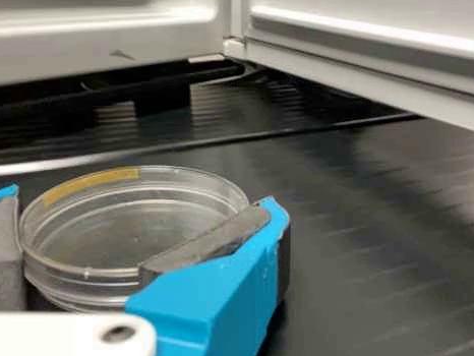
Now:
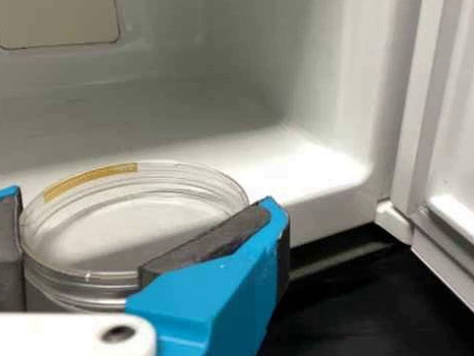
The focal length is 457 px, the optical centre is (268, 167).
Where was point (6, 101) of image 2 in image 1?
out of view
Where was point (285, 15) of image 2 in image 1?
out of view
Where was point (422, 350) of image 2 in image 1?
[258, 113]
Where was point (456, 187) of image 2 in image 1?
out of view
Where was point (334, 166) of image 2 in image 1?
[192, 12]
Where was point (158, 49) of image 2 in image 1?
out of view
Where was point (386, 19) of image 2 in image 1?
out of view
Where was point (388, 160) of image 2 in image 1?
[227, 3]
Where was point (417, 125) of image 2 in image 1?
out of view
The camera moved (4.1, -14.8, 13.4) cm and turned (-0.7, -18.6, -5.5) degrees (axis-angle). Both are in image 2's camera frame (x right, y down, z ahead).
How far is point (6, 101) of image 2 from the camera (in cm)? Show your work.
In image 1: out of view, so can't triangulate
Depth by eye ≈ 41.1 cm
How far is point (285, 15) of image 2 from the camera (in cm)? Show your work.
In image 1: out of view, so can't triangulate
Depth by eye ≈ 33.0 cm
